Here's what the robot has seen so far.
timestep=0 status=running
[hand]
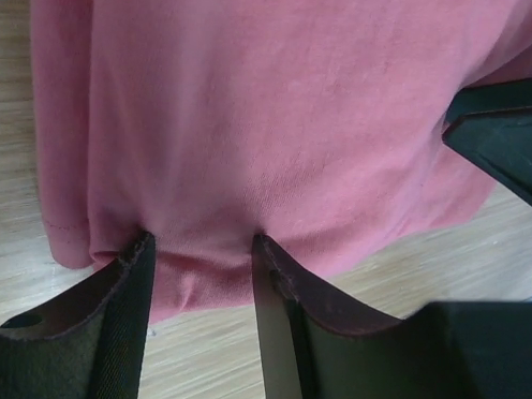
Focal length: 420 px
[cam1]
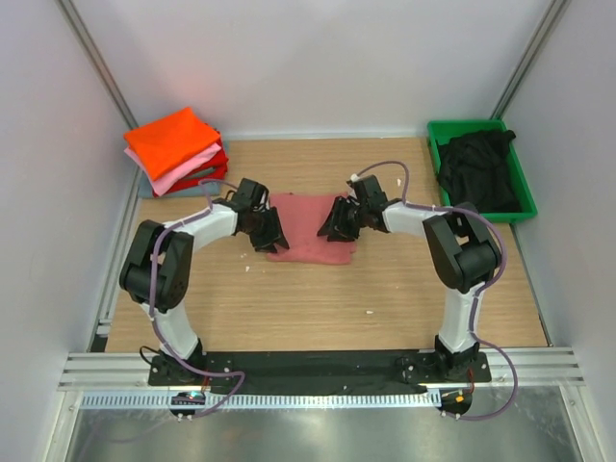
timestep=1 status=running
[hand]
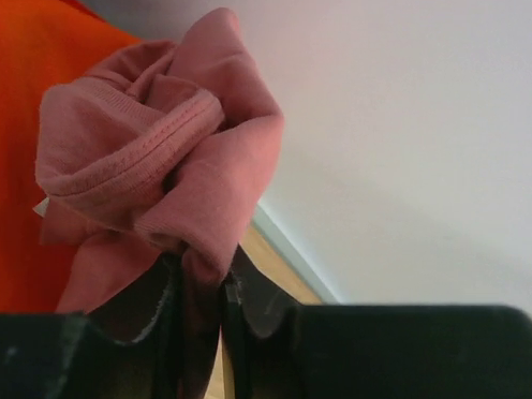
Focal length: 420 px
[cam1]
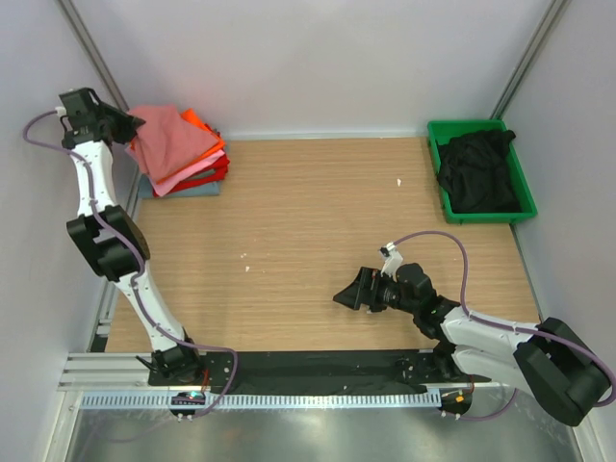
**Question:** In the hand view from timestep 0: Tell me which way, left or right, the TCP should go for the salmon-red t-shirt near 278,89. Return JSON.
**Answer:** {"result": "right"}

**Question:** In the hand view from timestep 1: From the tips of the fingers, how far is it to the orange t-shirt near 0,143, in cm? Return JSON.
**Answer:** {"result_cm": 11.4}

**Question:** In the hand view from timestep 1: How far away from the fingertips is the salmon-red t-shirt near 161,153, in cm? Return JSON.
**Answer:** {"result_cm": 3.9}

